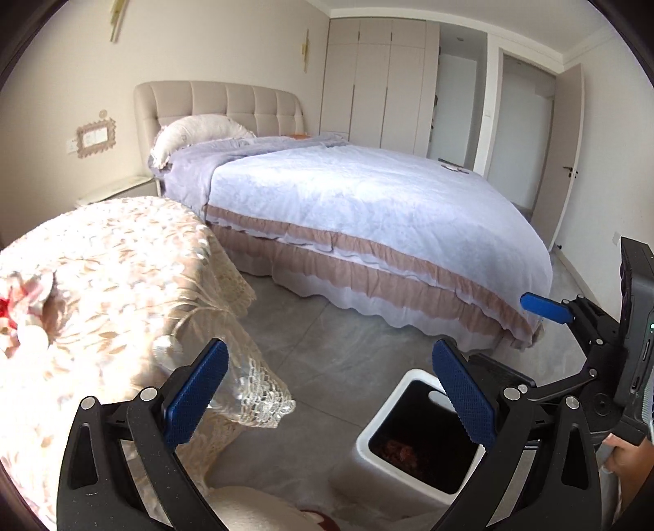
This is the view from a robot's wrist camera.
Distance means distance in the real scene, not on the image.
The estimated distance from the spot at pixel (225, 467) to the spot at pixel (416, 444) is 46.4 centimetres.
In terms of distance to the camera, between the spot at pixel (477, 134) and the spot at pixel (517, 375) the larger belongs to the spot at pixel (477, 134).
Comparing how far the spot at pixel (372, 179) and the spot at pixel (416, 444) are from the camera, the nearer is the spot at pixel (416, 444).
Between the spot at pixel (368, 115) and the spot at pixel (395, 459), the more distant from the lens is the spot at pixel (368, 115).
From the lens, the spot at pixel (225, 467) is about 44.4 centimetres away.
